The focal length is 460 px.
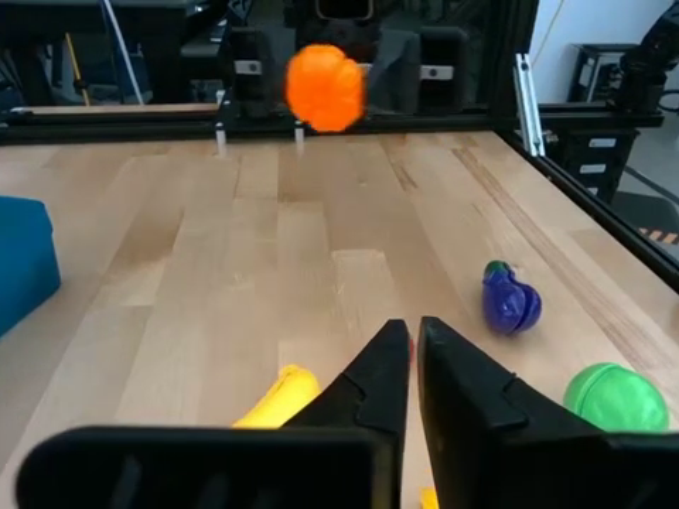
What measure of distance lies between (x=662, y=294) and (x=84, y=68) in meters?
2.576

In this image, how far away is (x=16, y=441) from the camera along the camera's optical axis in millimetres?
260

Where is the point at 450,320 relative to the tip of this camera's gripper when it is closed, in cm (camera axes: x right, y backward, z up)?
(6.5, -22.9, -2.9)

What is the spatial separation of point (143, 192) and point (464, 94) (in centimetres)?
35.8

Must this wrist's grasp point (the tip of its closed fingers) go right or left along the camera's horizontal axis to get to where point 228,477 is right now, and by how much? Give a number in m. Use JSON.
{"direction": "left", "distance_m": 0.027}

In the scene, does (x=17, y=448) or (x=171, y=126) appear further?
(x=171, y=126)

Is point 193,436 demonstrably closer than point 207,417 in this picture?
Yes

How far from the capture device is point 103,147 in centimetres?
63.2

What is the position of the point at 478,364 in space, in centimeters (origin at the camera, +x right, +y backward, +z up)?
(2.4, -7.8, -1.9)

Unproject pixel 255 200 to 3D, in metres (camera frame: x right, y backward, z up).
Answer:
(-0.090, -0.501, 0.058)

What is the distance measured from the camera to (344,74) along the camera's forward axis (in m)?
0.281

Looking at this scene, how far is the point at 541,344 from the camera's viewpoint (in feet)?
1.030

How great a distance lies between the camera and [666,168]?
2.696 meters

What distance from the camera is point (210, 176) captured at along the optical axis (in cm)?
55.5

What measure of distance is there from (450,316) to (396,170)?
0.272 metres

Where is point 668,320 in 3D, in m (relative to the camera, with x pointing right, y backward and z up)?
(0.254, -0.334, -0.051)

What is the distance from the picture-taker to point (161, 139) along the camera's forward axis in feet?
2.156

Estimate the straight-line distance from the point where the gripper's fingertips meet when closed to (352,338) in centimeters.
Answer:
21.9

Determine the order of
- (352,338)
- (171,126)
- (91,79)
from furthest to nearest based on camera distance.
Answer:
(91,79) → (171,126) → (352,338)

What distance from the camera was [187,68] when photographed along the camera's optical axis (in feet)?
3.005

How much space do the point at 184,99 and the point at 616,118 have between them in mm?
804

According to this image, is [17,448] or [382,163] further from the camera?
[382,163]

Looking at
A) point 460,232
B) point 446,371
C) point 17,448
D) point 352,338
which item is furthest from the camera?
point 460,232

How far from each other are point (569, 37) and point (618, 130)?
3.098 m

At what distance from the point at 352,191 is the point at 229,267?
0.597 ft

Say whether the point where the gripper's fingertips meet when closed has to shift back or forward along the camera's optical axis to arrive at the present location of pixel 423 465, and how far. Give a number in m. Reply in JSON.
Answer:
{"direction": "forward", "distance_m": 0.133}

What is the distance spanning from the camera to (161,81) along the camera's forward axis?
0.934 metres
